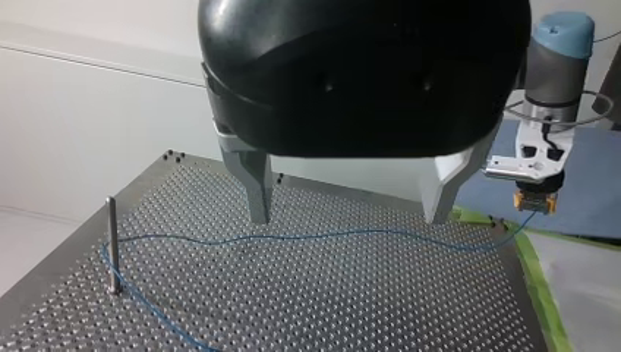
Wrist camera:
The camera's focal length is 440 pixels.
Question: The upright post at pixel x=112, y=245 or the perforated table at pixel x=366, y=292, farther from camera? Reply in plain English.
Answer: My answer is the perforated table.

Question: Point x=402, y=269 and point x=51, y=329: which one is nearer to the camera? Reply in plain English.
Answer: point x=51, y=329

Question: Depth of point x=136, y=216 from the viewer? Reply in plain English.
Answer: Roughly 819 millimeters.

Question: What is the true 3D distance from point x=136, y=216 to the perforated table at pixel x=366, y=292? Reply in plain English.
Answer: About 438 millimeters, straight-line.

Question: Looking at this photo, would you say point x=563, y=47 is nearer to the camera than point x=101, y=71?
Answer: yes

